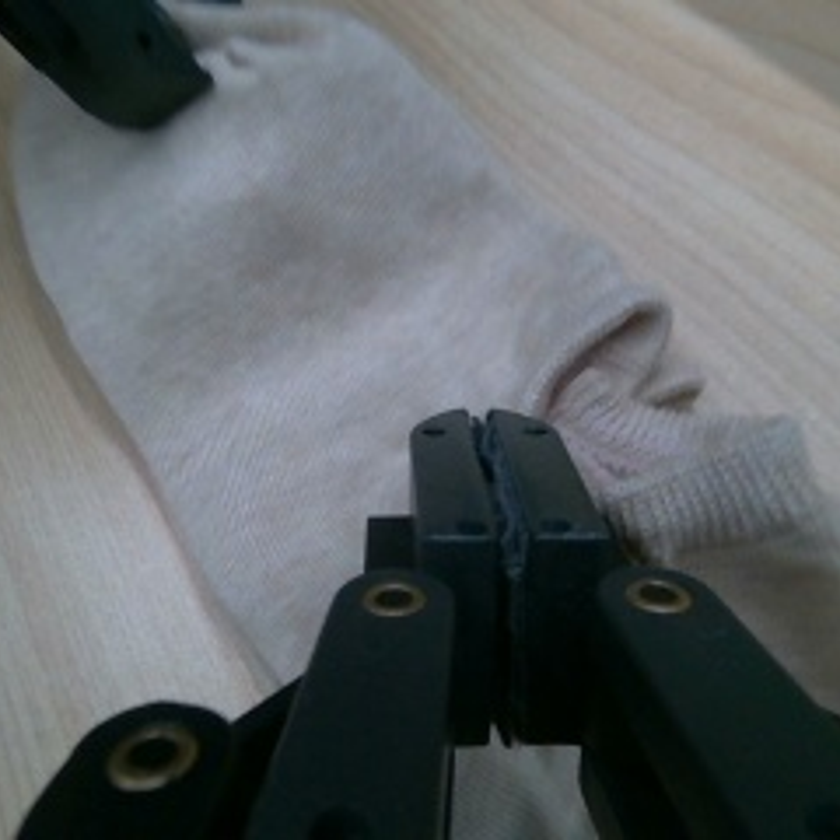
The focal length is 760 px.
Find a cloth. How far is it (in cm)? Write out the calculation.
Position in the image: (316, 285)
Edge pixels: (229, 615), (604, 249)
Apparent size = √((604 - 229)² + (615 - 249)²) = 524 px
Physical size ≈ 8.2 cm
Distance = focal length · physical size / apparent size = 760 · 8.2 / 524 = 11.9 cm
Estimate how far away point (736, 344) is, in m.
0.131
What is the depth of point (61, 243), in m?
0.153
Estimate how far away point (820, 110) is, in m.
0.151
